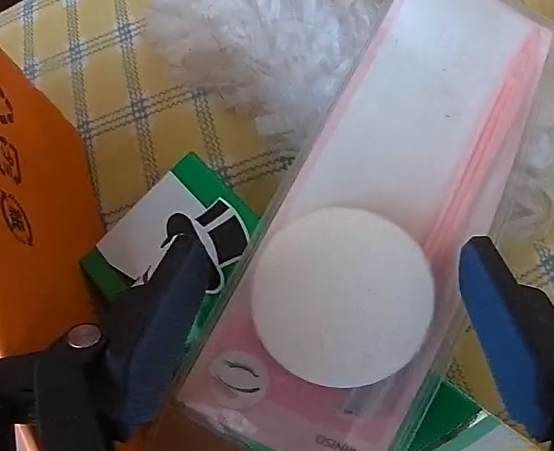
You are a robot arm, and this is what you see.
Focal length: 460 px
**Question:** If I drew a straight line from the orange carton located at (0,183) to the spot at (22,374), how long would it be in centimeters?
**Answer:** 5.9 centimetres

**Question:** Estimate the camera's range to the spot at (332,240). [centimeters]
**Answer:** 12.3 centimetres

